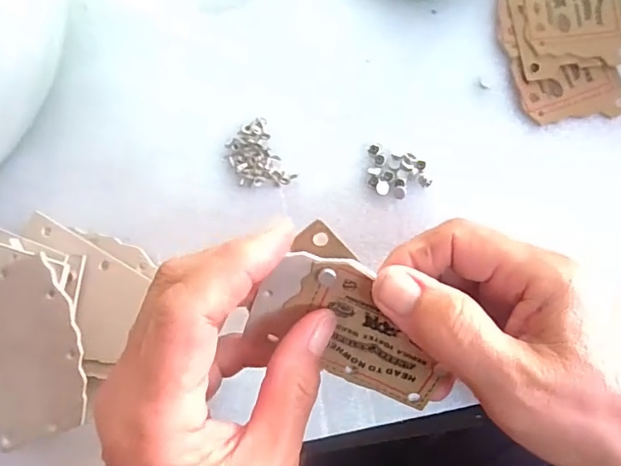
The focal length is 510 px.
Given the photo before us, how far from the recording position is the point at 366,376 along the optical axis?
215mm

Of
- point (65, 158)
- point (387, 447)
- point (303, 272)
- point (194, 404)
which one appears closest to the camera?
point (194, 404)

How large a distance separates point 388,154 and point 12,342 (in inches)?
8.18

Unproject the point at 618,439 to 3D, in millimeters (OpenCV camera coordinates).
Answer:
(101, 68, 149)

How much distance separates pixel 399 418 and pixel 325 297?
8.8 centimetres

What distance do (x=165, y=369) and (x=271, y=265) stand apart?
47 mm

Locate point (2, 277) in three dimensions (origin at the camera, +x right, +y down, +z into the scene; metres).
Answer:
(-0.146, 0.024, 0.274)

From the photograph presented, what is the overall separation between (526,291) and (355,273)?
0.063 metres

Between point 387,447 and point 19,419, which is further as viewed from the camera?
point 387,447

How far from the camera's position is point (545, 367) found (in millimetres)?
155

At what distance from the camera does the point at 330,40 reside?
299mm

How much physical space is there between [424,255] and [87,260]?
0.177 meters

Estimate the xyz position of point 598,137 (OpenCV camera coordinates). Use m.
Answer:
(0.154, -0.051, 0.259)

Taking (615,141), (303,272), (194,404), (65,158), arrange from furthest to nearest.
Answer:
(65,158), (615,141), (303,272), (194,404)

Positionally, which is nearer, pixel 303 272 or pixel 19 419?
pixel 303 272

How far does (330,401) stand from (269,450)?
79 millimetres

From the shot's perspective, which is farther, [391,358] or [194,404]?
[391,358]

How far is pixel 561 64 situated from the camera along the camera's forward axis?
0.883 feet

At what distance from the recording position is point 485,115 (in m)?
0.273

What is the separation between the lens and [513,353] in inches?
6.26

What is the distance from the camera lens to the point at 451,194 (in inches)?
10.42

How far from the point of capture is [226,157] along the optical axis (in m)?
0.290

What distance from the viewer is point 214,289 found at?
0.541 ft
